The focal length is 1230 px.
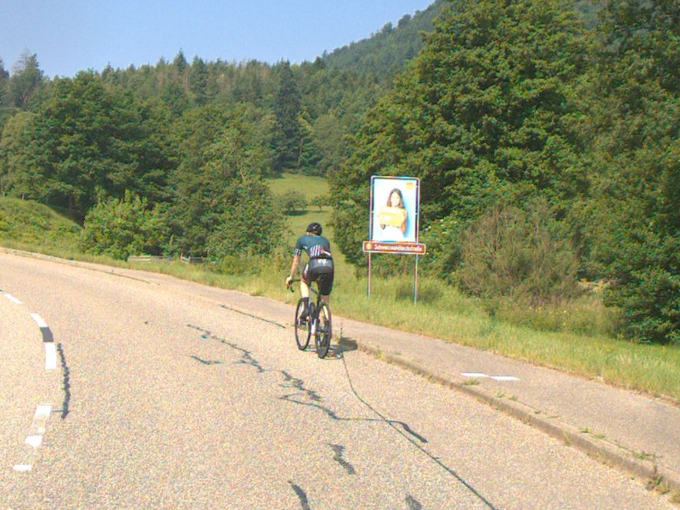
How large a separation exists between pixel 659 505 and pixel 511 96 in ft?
227

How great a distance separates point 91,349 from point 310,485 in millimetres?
9169

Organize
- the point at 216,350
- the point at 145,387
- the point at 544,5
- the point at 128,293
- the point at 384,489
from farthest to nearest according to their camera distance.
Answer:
the point at 544,5, the point at 128,293, the point at 216,350, the point at 145,387, the point at 384,489

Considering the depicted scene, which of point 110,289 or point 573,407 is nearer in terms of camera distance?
point 573,407

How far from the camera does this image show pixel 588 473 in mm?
8422

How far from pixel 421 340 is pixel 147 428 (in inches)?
328

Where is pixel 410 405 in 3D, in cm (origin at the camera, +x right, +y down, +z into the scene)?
(65, 133, 1151)

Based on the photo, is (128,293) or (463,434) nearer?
(463,434)

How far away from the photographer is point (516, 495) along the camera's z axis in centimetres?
760

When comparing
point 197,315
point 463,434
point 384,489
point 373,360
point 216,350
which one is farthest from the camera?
point 197,315

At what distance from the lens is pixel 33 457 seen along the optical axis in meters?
8.53

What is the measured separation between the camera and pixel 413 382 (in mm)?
13354

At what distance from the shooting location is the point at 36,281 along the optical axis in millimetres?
33060

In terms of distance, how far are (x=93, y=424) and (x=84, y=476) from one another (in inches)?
85.7

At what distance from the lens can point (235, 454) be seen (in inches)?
344

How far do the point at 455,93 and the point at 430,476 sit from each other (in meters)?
68.6

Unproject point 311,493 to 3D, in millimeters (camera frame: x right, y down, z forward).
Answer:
(-178, 1380, 7480)

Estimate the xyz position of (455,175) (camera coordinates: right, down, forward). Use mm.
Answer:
(6920, -4581, 74809)

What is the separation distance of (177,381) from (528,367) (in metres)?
4.11

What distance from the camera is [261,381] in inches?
517

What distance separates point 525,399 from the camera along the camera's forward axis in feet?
36.8

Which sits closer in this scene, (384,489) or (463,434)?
(384,489)

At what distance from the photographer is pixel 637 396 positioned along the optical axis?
1178cm
